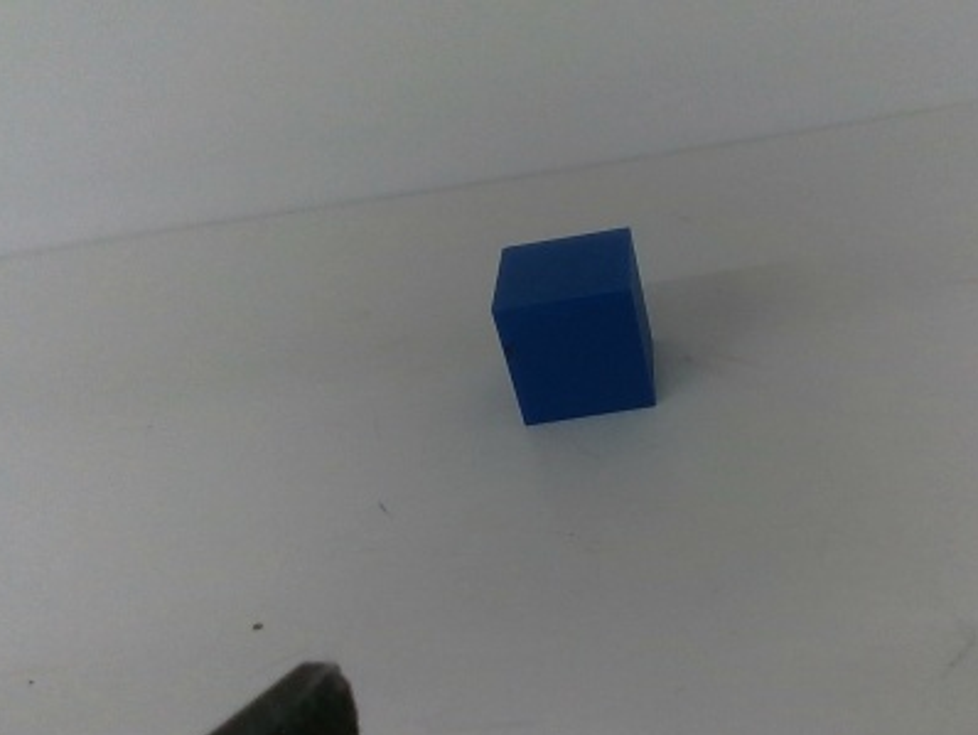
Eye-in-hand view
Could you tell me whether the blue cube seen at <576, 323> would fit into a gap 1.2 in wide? No
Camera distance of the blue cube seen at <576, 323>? 39.8 cm
